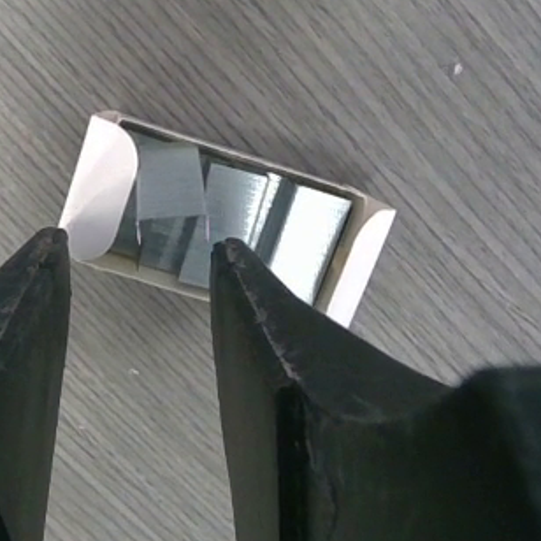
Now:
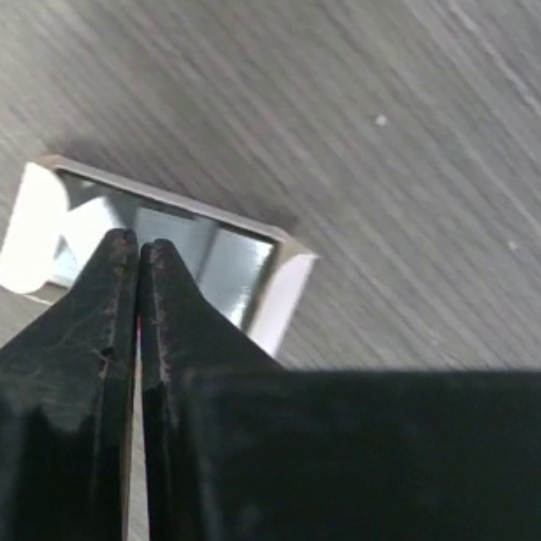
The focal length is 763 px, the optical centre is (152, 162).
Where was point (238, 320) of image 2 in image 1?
[312, 290]
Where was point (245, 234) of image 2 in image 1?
[325, 191]
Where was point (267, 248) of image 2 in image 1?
[346, 206]
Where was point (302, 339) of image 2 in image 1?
[372, 306]
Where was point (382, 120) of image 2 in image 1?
[458, 68]
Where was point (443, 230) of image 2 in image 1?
[519, 186]
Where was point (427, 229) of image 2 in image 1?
[503, 184]
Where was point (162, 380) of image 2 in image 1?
on the gripper
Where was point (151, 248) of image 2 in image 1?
on the gripper
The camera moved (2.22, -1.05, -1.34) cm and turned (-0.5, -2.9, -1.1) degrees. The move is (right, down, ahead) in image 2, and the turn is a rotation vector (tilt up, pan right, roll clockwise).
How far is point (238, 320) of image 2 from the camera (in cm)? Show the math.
Match in image 1: (312, 290)
Lens distortion: small
With the camera's turn undone = (312, 290) rotated by (0.5, 2.9, 1.1) degrees = (350, 288)
Disparity in x = 350 - 238 = 112 px
Pixels from centre = 350 - 152 = 198 px
Depth = (focal length * move right - pixels from centre * move ahead) / disparity = (763 * 2.22 - 198 * (-1.34)) / 112 = (1693.86 - (-265.32)) / 112 = 1959.18 / 112 = 17.5 cm
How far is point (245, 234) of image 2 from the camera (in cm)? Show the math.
Match in image 1: (325, 191)
Lens distortion: small
With the camera's turn undone = (325, 191) rotated by (0.5, 2.9, 1.1) degrees = (366, 188)
Disparity in x = 366 - 245 = 121 px
Pixels from centre = 366 - 152 = 214 px
Depth = (focal length * move right - pixels from centre * move ahead) / disparity = (763 * 2.22 - 214 * (-1.34)) / 121 = (1693.86 - (-286.76)) / 121 = 1980.62 / 121 = 16.4 cm
